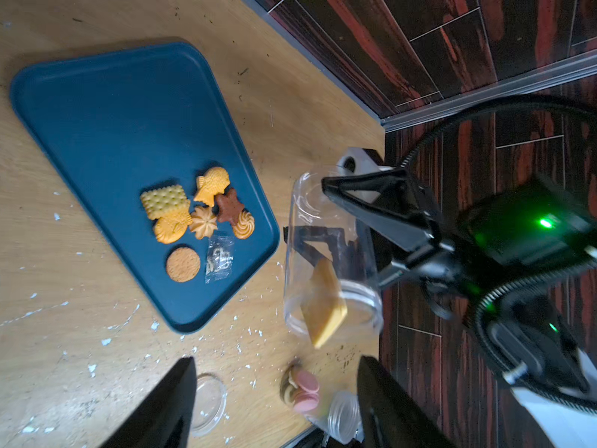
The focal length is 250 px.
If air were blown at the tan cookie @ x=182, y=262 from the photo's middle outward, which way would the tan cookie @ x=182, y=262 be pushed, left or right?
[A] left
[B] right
[A]
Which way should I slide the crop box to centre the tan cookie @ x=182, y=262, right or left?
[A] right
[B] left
[B]
